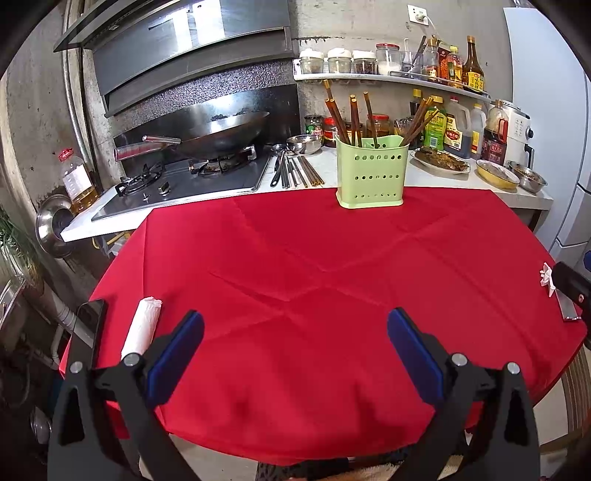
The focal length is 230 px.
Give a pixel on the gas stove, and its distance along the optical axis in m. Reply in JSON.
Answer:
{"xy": [185, 178], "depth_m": 0.703}

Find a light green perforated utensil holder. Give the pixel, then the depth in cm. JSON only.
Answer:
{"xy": [371, 174], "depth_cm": 40.2}

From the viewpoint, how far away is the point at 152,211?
0.552m

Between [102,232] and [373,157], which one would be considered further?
[102,232]

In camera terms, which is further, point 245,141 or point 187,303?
point 245,141

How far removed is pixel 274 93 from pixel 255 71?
4.93 inches

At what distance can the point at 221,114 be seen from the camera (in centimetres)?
77.8

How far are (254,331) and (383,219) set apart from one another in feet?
1.006

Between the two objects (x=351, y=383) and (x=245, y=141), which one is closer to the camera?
(x=351, y=383)

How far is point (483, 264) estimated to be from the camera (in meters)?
0.290

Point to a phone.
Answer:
(89,326)

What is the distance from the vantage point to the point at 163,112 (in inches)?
29.41

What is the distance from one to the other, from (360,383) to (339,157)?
1.248 feet

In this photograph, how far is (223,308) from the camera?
294 millimetres

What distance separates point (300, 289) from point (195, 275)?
0.174 m

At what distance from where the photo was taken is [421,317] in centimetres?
24.7

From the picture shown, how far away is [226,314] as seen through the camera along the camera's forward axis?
286 millimetres

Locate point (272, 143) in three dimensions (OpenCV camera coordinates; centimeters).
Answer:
(-9.2, -43.4, 86.3)

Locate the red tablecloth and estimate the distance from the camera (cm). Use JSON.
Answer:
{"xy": [314, 289], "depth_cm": 30.5}

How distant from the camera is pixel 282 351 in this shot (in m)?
0.241

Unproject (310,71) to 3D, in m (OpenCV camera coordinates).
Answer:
(0.054, -0.593, 0.589)

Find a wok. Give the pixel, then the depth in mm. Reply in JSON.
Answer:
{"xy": [222, 133], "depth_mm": 530}

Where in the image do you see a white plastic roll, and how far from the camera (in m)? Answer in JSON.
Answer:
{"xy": [142, 329], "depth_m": 0.240}
